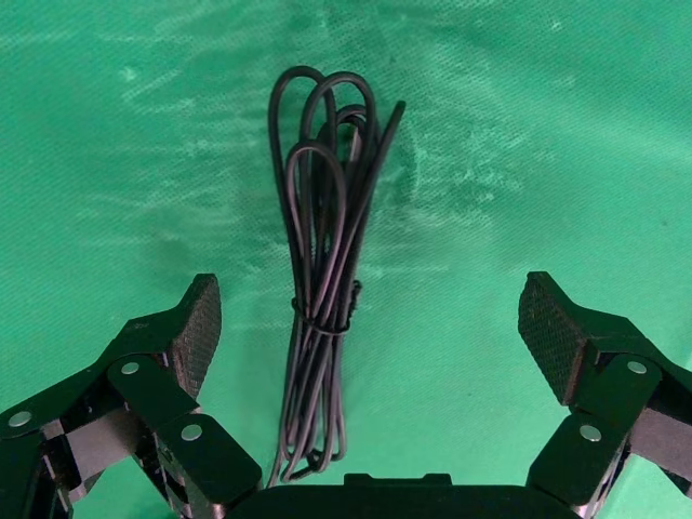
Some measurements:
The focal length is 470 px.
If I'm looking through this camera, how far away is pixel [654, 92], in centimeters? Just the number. 17.1
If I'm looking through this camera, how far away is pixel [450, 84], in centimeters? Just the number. 15.8
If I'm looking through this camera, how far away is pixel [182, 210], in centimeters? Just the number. 15.8
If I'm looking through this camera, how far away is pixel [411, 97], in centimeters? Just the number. 15.7
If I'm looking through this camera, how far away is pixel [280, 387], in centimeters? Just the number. 18.4
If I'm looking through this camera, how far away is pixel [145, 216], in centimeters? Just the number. 15.6
